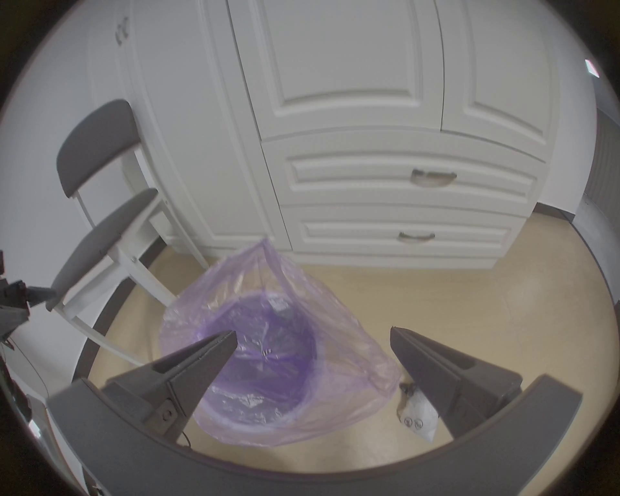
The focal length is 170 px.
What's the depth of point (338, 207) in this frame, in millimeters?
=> 438
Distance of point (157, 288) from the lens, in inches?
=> 11.2
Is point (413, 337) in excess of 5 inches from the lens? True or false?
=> false
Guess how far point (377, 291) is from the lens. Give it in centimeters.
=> 51.8
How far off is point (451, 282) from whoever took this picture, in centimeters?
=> 47.7
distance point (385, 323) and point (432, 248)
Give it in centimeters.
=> 27.4
